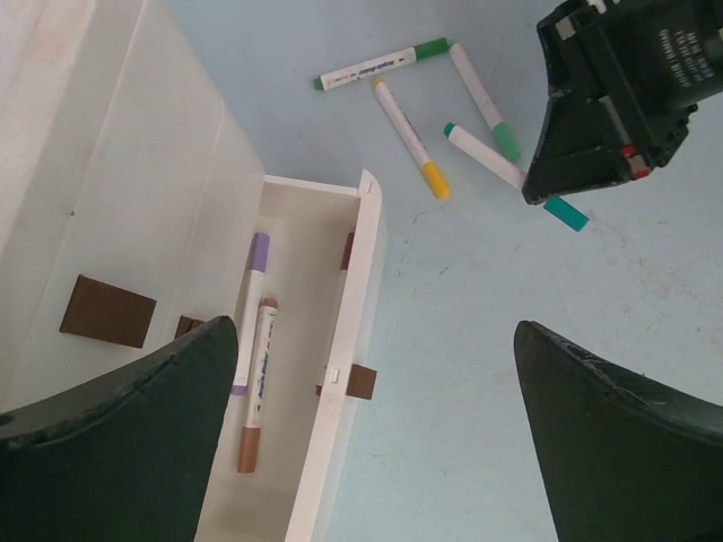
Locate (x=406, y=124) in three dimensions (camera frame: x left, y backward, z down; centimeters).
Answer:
(-3.8, -40.8, -12.3)

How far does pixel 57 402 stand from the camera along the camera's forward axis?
88 mm

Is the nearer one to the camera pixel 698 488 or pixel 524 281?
pixel 698 488

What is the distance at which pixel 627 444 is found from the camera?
8.0 cm

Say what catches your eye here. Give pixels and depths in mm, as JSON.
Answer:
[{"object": "yellow-capped marker", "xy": [411, 140], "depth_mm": 404}, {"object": "brown marker", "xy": [258, 384], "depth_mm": 349}, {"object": "purple marker", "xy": [257, 294], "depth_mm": 368}]

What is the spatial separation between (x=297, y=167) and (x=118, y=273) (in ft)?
0.811

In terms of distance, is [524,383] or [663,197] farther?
[663,197]

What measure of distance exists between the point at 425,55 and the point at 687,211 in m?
0.252

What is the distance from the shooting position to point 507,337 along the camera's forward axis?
0.358m

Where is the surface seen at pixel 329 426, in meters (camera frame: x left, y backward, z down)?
(0.018, -0.281, 0.090)

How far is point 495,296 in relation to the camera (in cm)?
36.7

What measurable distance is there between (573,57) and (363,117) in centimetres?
20.4

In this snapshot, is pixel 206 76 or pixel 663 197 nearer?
pixel 206 76

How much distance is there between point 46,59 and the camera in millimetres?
152

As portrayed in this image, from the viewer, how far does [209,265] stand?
10.28 inches

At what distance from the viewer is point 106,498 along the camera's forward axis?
81 mm

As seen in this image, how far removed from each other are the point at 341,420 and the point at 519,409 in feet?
0.436

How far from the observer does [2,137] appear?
5.75 inches
